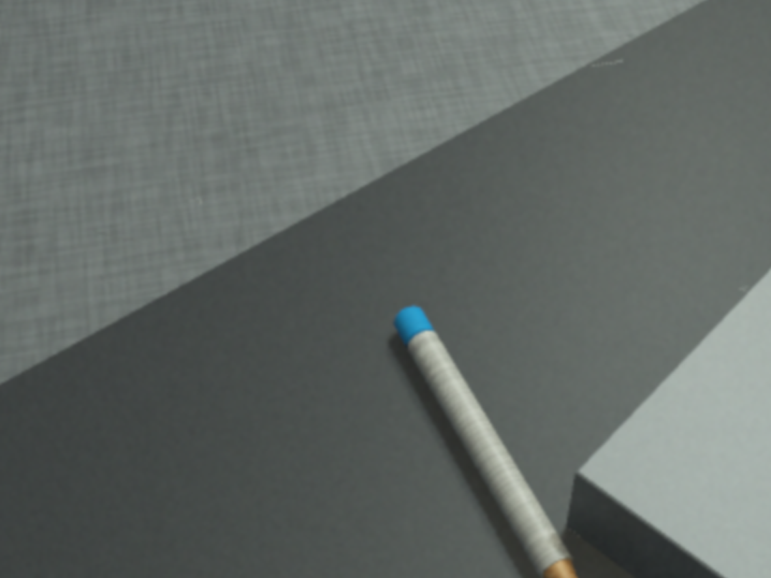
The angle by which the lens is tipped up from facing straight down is 41°.
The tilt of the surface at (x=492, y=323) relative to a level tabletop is 0°.
